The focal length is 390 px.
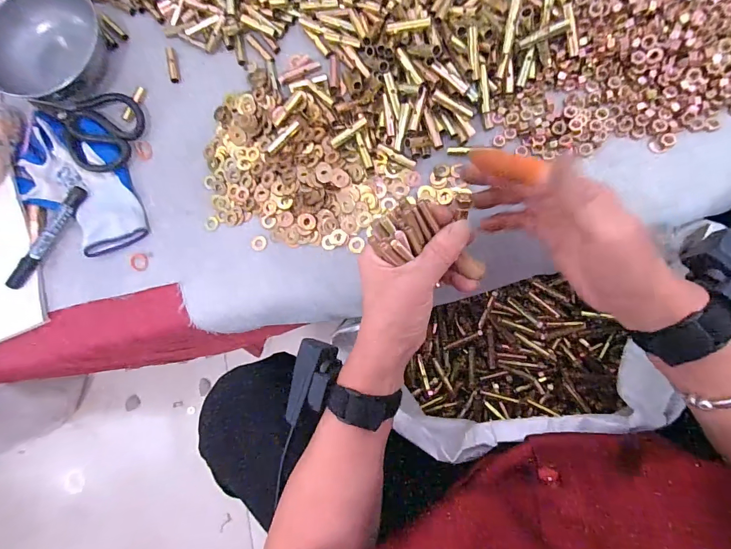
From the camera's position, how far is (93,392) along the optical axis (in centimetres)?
85.3

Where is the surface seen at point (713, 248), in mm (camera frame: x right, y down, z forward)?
(234, -18, 257)

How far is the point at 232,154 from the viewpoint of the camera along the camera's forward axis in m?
0.420

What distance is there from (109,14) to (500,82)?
46.7 centimetres

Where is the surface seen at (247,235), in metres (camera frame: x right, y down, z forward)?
(-0.124, -0.042, 0.409)

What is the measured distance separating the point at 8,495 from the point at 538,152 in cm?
123.9

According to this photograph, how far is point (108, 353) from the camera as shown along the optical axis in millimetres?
460

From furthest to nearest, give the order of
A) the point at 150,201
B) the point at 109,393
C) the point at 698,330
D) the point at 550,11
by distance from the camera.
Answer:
the point at 109,393 → the point at 150,201 → the point at 550,11 → the point at 698,330

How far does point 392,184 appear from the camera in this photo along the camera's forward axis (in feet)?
1.291

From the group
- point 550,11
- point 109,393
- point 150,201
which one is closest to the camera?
point 550,11

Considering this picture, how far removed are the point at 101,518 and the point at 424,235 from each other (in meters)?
1.074

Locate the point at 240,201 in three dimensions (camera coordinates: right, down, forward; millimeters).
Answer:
(-132, -78, 413)

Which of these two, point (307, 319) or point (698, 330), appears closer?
point (698, 330)

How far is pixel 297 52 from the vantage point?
0.431 m

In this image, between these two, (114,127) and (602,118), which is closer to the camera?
(602,118)

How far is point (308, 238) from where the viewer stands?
0.399 metres

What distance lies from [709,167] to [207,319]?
50.3 cm

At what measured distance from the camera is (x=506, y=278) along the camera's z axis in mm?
399

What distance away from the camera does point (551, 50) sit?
364mm

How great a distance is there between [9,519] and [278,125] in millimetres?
1078

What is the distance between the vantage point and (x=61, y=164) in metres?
0.443

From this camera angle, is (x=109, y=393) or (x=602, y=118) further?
(x=109, y=393)

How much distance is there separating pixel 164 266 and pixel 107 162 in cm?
14.2
